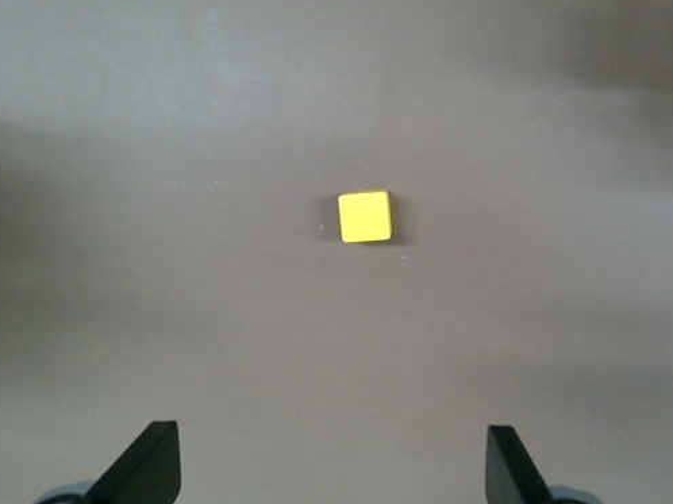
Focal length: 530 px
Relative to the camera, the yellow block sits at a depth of 538 mm.
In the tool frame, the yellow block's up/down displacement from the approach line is 53 mm up.
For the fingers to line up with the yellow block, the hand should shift 6 mm right.
